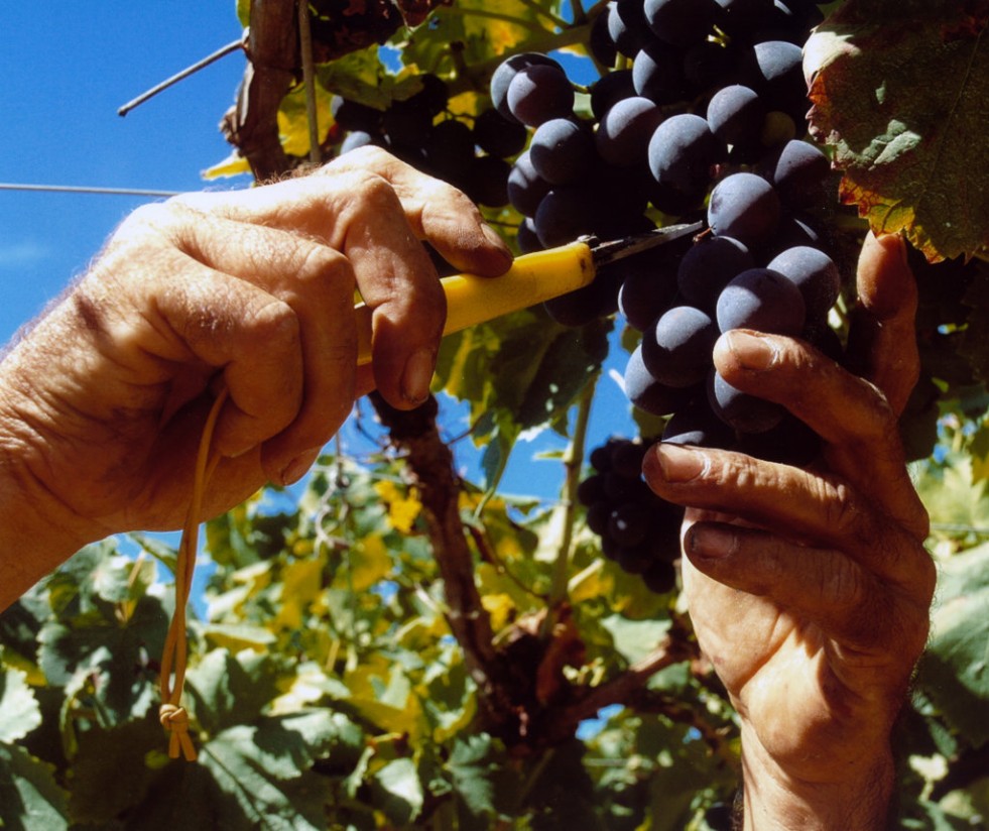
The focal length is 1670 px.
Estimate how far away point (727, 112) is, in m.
0.437
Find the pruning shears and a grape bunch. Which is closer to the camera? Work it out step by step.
Pruning shears: pixel (529, 279), depth ≈ 41.8 cm
Grape bunch: pixel (437, 138), depth ≈ 53.7 cm
Comparison: 41.8 < 53.7
Answer: pruning shears
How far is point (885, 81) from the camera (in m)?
0.419
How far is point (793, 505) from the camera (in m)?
0.401
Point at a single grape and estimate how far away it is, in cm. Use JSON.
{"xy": [761, 304], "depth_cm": 40.1}
